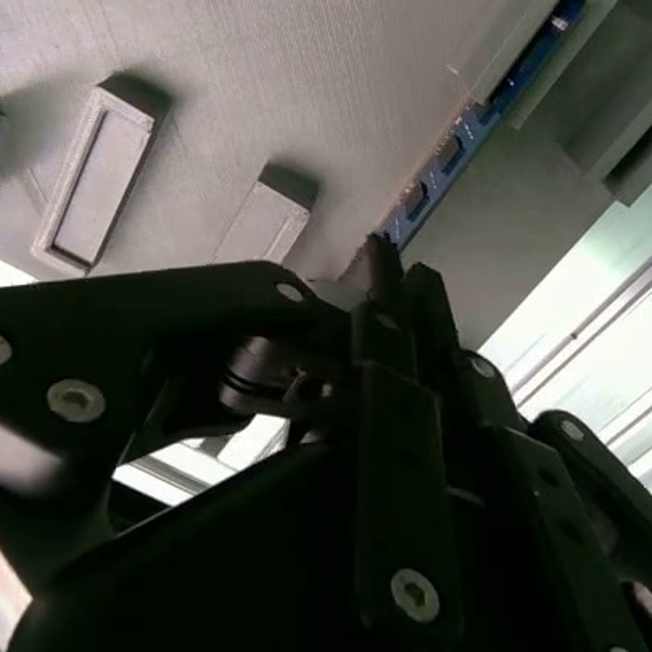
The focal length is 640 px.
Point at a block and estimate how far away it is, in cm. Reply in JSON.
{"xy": [124, 115], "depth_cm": 16.4}
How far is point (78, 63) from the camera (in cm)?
16.9
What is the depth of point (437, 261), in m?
0.196
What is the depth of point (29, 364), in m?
0.074
